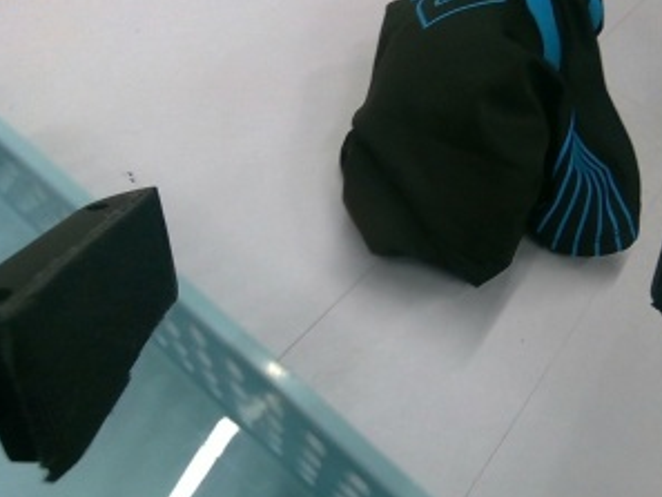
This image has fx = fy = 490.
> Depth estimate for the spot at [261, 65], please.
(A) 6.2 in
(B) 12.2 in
B
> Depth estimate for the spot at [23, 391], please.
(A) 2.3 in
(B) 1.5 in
A
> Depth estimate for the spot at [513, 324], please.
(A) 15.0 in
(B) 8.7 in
B
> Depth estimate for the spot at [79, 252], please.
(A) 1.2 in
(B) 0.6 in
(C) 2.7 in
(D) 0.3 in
C
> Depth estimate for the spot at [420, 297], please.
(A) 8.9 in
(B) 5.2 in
A
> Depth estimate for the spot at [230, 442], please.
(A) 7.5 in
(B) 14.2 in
A
